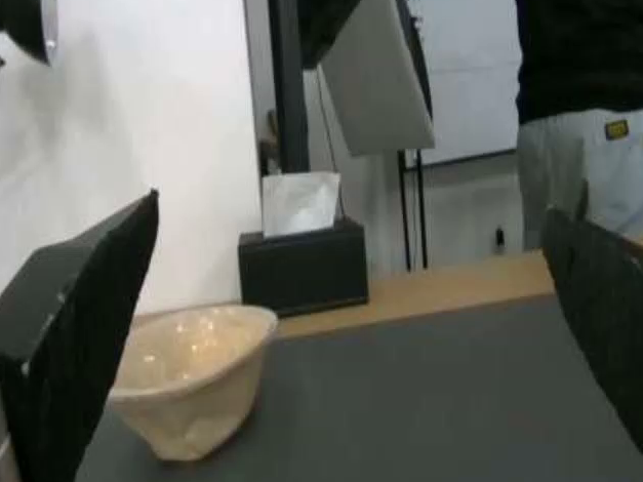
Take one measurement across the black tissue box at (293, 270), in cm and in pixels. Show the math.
True size: about 19.3 cm
Edges: (241, 279), (365, 260)
Size in pixels = sqrt((365 - 241)^2 + (279 - 260)^2) = 125 px
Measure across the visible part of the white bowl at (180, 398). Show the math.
True size: about 15.5 cm
Edges: (162, 459), (209, 308)
Size in pixels = sqrt((209 - 162)^2 + (459 - 308)^2) = 158 px
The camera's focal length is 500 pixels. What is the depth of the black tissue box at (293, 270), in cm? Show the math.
Distance from the camera = focal length * true size / size in pixels = 500 * 19.3 / 125 = 77.2 cm
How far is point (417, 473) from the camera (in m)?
0.38
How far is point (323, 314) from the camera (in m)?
0.76
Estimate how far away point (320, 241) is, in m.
0.78
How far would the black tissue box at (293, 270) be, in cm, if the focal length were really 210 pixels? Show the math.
Distance from the camera = focal length * true size / size in pixels = 210 * 19.3 / 125 = 32.4 cm
